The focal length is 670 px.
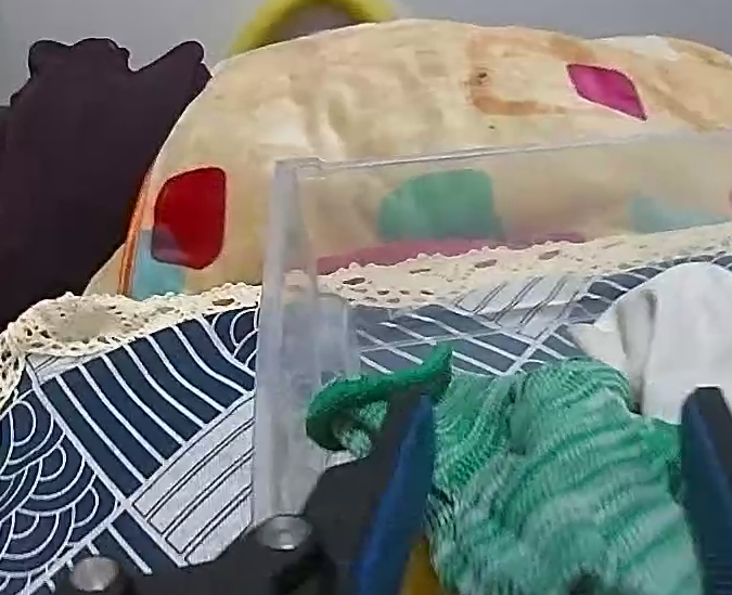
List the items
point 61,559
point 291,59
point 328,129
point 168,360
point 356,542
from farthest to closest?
point 291,59, point 328,129, point 168,360, point 61,559, point 356,542

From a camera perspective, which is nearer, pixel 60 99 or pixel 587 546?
pixel 587 546

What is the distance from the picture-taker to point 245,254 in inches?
21.85

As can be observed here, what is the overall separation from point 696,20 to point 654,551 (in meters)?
1.692

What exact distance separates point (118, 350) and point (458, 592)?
0.659 feet

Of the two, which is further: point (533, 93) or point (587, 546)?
point (533, 93)

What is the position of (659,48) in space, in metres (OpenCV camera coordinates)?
(0.373, -0.329, 0.767)

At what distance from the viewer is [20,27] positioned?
137.4 centimetres

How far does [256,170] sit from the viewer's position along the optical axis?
582 mm

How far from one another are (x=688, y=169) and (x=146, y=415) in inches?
9.17

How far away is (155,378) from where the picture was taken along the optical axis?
262mm

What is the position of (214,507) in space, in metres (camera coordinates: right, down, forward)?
(-0.054, 0.070, 0.214)

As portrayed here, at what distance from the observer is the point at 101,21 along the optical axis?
1.387 meters

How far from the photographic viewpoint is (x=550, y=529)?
0.101 meters

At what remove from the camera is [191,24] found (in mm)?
1410

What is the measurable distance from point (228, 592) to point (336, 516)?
0.070 ft

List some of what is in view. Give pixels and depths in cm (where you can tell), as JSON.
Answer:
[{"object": "white cloth", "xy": [711, 340], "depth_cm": 17.2}, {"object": "clear plastic box", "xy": [300, 297]}, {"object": "folded beige blanket", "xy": [474, 103], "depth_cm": 63.7}, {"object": "green knitted cloth", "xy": [560, 514], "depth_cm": 10.2}]

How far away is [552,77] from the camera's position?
0.679 meters
